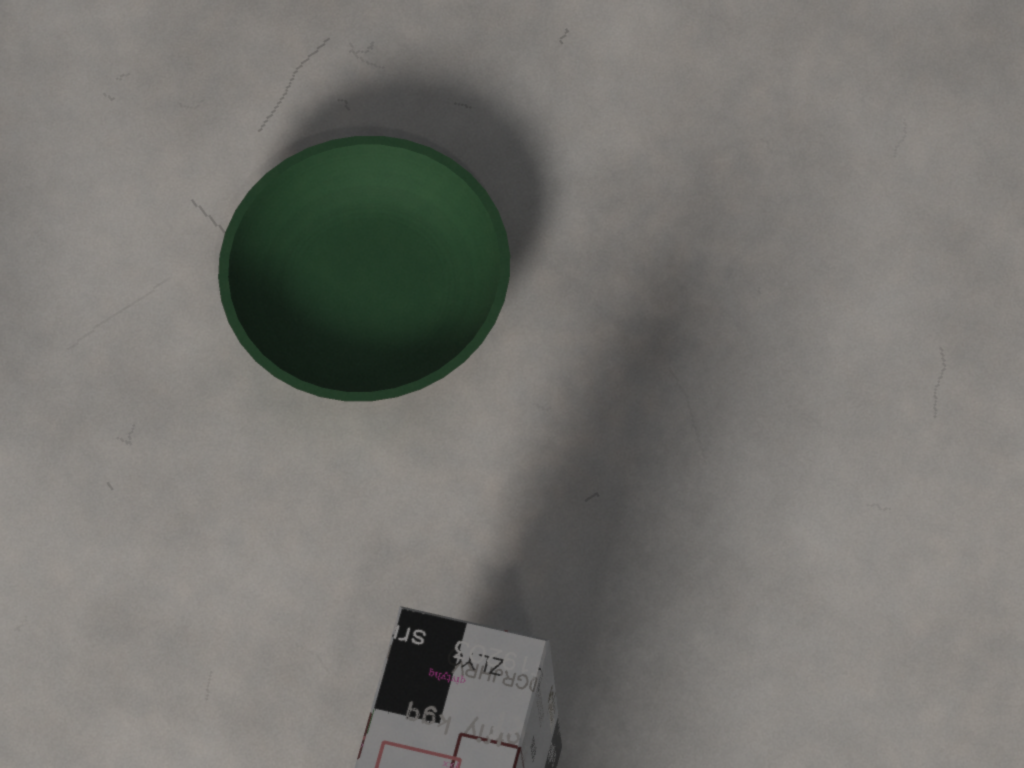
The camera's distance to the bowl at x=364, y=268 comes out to 1081 mm.
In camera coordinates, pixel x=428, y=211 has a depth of 1084 mm.
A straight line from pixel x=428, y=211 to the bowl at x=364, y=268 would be 26 mm long.
